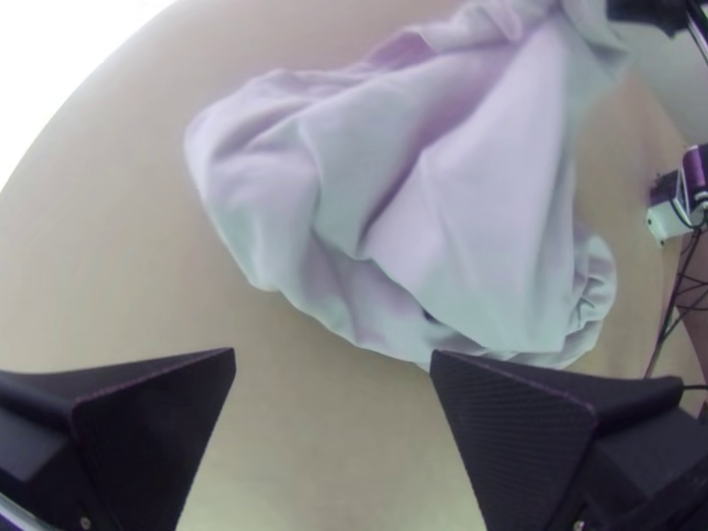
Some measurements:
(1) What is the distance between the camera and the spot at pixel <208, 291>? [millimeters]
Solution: Roughly 252 millimeters.
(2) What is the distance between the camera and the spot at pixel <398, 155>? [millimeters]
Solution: Roughly 179 millimeters.
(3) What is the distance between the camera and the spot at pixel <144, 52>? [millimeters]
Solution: Roughly 278 millimeters.
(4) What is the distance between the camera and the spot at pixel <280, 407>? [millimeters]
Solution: Roughly 245 millimeters.
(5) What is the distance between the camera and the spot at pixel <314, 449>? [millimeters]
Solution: Roughly 242 millimeters.
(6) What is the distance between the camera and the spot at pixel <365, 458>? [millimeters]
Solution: Roughly 246 millimeters.
